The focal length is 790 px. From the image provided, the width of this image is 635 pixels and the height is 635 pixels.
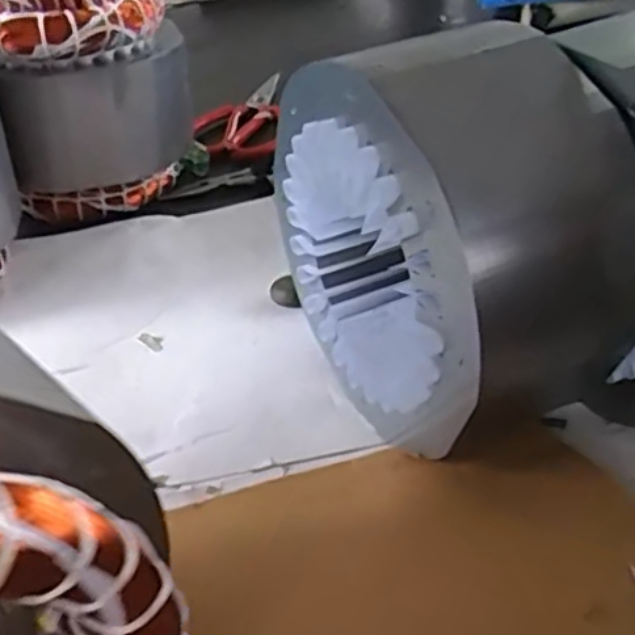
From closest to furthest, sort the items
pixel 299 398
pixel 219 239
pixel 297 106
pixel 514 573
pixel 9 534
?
pixel 9 534, pixel 514 573, pixel 297 106, pixel 299 398, pixel 219 239

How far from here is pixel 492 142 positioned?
26.5 cm

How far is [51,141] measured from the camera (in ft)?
1.601

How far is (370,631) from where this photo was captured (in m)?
0.251

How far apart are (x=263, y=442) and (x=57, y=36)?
10.96 inches

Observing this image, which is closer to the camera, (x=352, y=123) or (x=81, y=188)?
(x=352, y=123)

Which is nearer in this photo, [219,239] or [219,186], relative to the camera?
[219,239]

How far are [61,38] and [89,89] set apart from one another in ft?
0.109

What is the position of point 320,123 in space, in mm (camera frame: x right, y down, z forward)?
(1, -71, 294)

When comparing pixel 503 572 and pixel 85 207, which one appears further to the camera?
pixel 85 207

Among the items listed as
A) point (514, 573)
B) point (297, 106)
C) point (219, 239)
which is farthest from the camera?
point (219, 239)

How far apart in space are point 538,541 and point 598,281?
0.092 m

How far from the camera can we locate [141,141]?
0.516 m

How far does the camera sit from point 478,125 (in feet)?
0.866

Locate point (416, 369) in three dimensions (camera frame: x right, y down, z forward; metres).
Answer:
(0.036, 0.019, 0.288)

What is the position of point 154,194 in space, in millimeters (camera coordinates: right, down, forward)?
(-113, -85, 547)

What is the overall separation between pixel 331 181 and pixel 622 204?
102mm

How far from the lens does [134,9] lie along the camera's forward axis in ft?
1.583

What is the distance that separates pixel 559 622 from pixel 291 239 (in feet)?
0.617

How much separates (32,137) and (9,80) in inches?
1.36

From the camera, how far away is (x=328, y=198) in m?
0.308

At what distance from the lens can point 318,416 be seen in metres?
0.354

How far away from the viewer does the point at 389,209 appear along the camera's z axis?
0.892 feet
